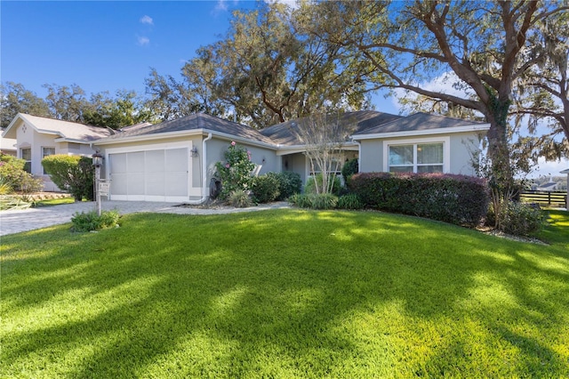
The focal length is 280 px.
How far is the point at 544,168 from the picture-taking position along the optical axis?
8.09 metres

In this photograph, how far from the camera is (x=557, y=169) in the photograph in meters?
20.5

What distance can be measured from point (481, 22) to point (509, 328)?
51.1 ft

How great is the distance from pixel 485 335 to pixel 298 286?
1809 millimetres

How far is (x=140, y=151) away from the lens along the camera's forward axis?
1180 cm

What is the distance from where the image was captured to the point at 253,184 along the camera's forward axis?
1088 centimetres

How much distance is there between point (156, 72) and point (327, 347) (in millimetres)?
28362

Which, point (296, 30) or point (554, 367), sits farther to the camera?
point (296, 30)

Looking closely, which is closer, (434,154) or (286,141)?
(434,154)

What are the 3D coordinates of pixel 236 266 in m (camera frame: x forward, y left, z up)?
(3.77, 0.64, -1.03)

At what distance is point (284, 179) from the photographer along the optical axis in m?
12.2

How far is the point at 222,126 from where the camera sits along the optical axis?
12.2 metres

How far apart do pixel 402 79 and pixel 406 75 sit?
0.30 metres

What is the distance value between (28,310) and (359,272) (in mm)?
3592

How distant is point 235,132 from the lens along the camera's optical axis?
12.5m

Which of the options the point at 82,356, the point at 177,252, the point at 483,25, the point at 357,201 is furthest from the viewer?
the point at 483,25

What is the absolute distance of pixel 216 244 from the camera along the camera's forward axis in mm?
4625

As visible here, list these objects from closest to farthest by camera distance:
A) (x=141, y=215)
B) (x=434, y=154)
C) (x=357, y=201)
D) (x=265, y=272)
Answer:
(x=265, y=272) → (x=141, y=215) → (x=357, y=201) → (x=434, y=154)

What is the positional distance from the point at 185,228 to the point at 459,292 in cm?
475

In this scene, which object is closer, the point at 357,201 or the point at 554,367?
the point at 554,367

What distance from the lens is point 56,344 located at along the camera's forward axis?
2293 mm

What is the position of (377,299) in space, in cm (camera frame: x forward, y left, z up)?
(301, -100, -118)

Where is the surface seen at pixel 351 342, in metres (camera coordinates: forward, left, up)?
(2.35, -0.56, -1.29)
